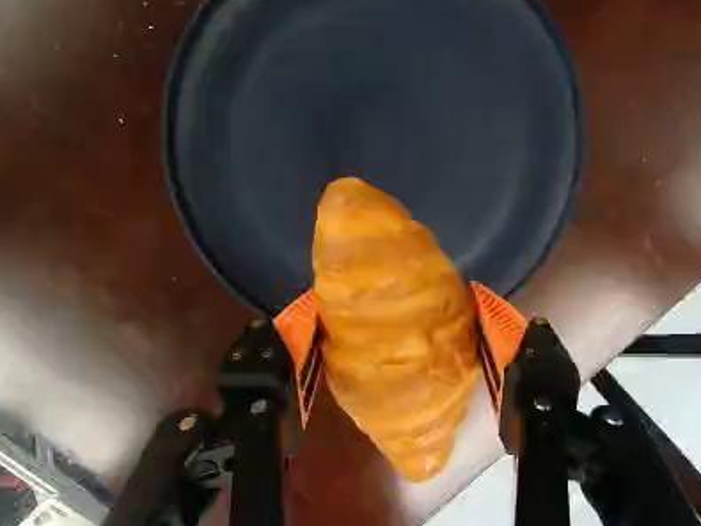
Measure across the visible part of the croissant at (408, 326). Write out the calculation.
Real size ≈ 5.9 cm
Edges: (321, 338), (474, 317)
Size in the image = √((474 − 321)² + (338 − 317)²) = 154 px
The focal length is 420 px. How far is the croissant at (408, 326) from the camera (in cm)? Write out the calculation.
Distance = focal length × real size / size in the image = 420 × 5.9 / 154 = 16.1 cm
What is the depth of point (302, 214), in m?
0.281
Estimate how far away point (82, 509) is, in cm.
57.3
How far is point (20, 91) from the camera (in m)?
0.260
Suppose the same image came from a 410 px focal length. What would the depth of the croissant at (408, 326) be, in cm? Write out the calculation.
Distance = focal length × real size / size in the image = 410 × 5.9 / 154 = 15.7 cm
